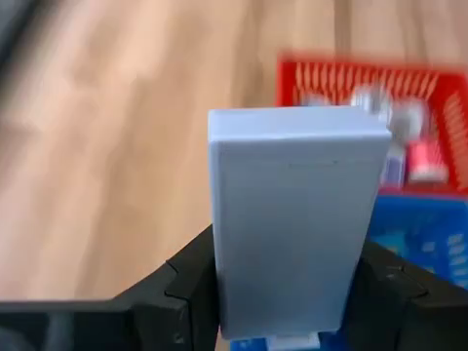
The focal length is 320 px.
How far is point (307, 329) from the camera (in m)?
0.09
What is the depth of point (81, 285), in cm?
23.5
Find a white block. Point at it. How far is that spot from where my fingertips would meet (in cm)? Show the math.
Where the fingertips would meet: pixel (277, 233), depth ≈ 11.0 cm
White block: pixel (290, 219), depth ≈ 6.9 cm
Ahead = object depth - fingertip depth = 6.9 - 11.0 = -4.1 cm
Right of the fingertips ≈ -0.1 cm
Down from the fingertips ≈ -1.0 cm
Distance = √(ahead² + right² + down²) = √((-4.1)² + (-0.1)² + (-1.0)²) = 4.2 cm
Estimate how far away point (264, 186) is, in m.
0.06
